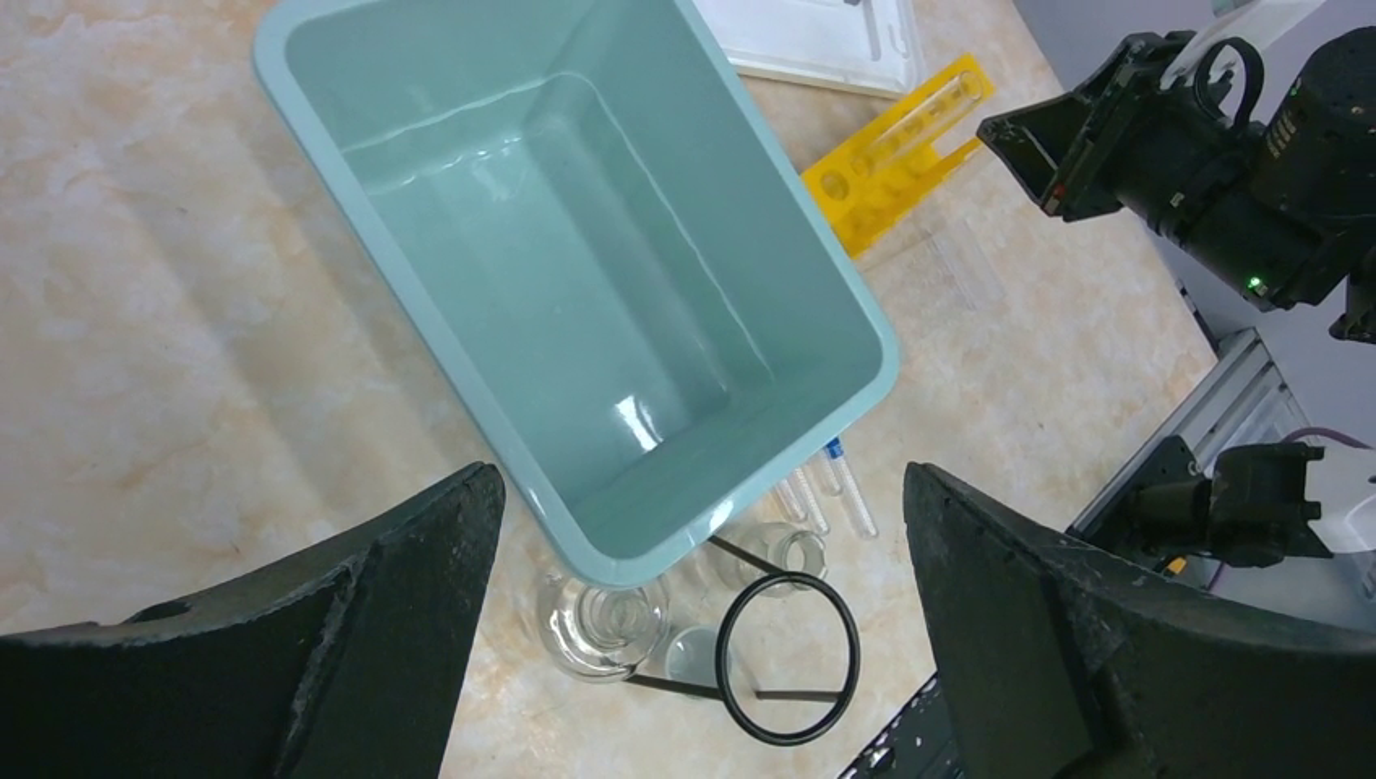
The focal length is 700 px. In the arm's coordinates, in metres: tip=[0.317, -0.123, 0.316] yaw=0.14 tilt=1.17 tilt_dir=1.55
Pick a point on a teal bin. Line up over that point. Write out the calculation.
Teal bin: pixel (537, 138)
Where the gripper would land: (567, 529)
Offset right in the picture: about -0.011 m
Offset up in the picture: about 0.270 m
Picture right, in the arm's axes = (cos(yaw), sin(yaw)) = (cos(0.14), sin(0.14)) = (0.990, 0.140)
Picture up, in the arm's axes = (-sin(yaw), cos(yaw)) = (-0.140, 0.990)
Move = offset right * picture right + offset up * picture up = -0.011 * (0.990, 0.140) + 0.270 * (-0.140, 0.990) = (-0.049, 0.266) m
New position = tip + move = (0.317, -0.123) + (-0.049, 0.266) = (0.268, 0.143) m
Length of the move = sqrt((-0.049)^2 + 0.266^2) = 0.270 m
Lined up before moving (within 0.02 m)? 0.270 >= 0.02, so no
